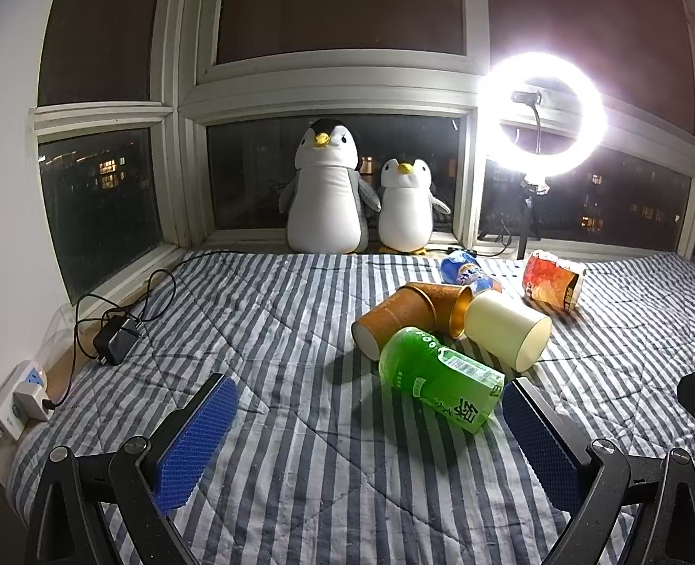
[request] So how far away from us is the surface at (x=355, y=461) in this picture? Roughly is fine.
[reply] 0.25 meters.
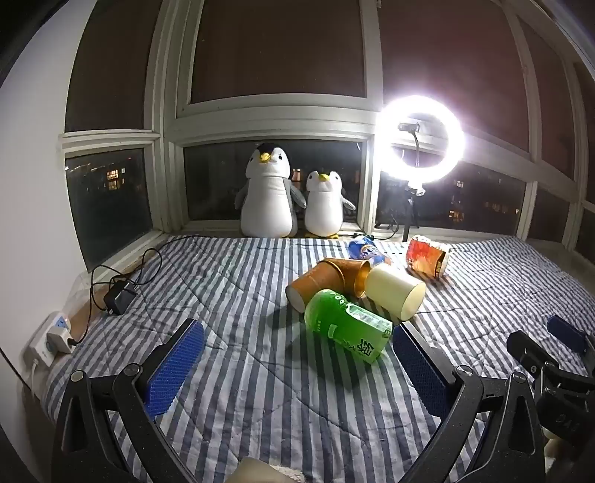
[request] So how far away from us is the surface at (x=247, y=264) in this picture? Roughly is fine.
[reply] 0.54 meters.
